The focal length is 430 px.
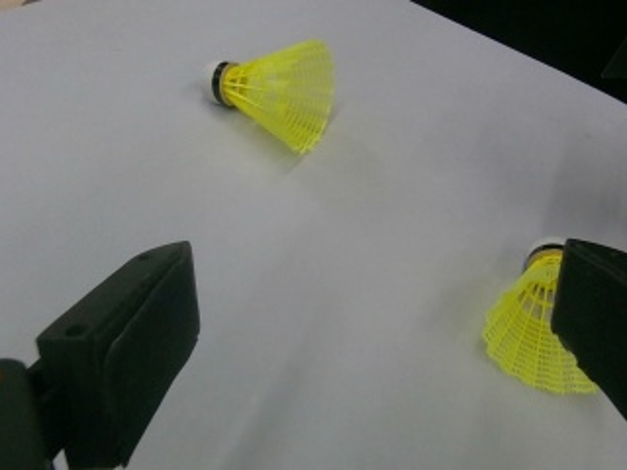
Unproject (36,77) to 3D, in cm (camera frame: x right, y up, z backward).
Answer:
(-17.1, 9.7, -26.9)

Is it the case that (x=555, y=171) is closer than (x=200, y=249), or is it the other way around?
(x=200, y=249)

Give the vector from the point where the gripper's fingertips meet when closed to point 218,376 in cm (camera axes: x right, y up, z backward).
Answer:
(-5.5, -5.2, -6.6)

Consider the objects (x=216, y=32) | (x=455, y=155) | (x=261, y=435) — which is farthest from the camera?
(x=216, y=32)

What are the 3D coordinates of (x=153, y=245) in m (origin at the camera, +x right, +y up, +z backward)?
(-0.078, -0.005, -0.212)

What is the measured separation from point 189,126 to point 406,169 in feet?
0.46

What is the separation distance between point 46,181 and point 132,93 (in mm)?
84

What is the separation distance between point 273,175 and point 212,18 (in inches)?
6.92

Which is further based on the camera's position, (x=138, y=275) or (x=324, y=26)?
(x=324, y=26)

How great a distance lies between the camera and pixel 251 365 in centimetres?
18.4

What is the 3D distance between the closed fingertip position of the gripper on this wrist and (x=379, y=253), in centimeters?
12.0

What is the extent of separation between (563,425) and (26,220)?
0.27m

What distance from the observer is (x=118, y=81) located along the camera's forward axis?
280 mm

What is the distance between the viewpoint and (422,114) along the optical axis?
316mm

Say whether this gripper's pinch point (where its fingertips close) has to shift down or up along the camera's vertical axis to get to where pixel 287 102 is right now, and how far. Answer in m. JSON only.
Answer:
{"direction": "up", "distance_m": 0.081}

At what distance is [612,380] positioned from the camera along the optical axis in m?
0.07

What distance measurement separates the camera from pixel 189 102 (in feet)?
0.92

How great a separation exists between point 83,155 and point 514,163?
278 millimetres

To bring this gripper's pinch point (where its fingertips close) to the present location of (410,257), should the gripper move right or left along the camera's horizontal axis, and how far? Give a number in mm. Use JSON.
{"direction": "right", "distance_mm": 39}

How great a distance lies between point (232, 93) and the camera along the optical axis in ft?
0.85

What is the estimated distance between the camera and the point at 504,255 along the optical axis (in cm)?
24.6

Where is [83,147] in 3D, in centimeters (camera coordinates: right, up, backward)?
(-12.8, 4.9, -24.2)

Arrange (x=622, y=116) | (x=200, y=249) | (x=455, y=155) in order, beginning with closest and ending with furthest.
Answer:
(x=200, y=249), (x=455, y=155), (x=622, y=116)

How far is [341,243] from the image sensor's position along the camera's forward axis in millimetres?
231

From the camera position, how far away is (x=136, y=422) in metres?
0.07

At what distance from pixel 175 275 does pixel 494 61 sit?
1.295 ft
